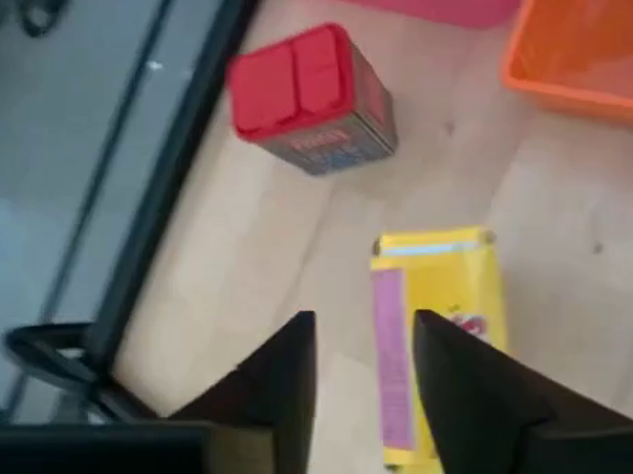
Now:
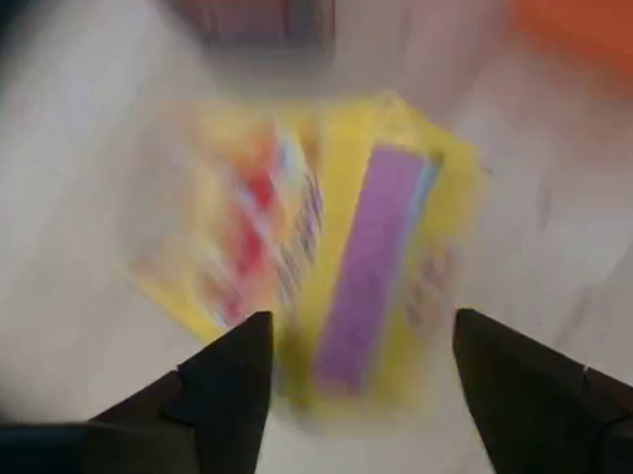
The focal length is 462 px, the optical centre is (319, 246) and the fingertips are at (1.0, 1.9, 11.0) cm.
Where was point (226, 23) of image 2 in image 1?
[321, 162]
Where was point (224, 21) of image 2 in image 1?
[320, 162]
